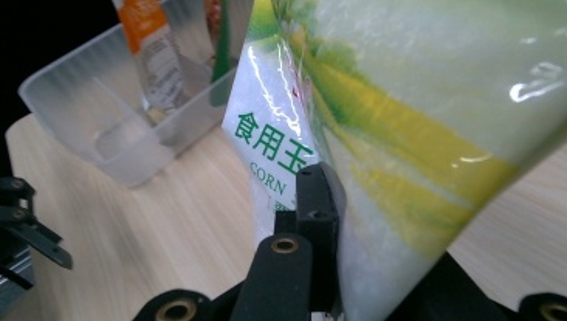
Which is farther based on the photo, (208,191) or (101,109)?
(101,109)

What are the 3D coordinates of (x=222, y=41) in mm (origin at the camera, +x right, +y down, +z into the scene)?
(-59, -115, 330)

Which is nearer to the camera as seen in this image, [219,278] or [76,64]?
[219,278]

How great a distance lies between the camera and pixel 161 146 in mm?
342

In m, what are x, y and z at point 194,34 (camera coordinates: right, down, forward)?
(-0.118, -0.168, 0.457)

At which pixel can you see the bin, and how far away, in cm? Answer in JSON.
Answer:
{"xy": [85, 96], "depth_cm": 39.9}

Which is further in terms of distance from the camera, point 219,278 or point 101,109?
point 101,109

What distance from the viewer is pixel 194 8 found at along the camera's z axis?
1.448ft

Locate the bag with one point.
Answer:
(403,96)

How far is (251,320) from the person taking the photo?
0.174ft

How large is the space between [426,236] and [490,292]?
201 millimetres

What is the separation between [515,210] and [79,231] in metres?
0.384

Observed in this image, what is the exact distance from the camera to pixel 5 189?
9.51 inches

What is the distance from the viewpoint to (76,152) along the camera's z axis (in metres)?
0.313

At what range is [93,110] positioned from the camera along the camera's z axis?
41.1cm

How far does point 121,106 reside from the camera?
1.410 ft

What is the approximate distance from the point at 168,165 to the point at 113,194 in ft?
0.204

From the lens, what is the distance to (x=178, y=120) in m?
0.337

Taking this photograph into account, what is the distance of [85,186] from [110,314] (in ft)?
0.528
